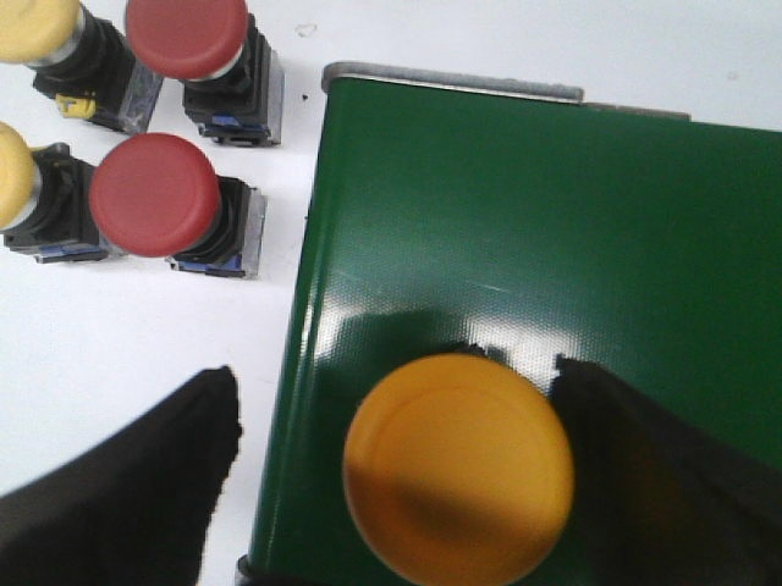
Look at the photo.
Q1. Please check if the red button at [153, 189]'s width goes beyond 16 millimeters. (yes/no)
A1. yes

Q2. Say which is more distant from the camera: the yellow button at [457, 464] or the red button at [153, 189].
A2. the red button

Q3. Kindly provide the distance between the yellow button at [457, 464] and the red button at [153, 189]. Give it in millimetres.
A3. 127 millimeters

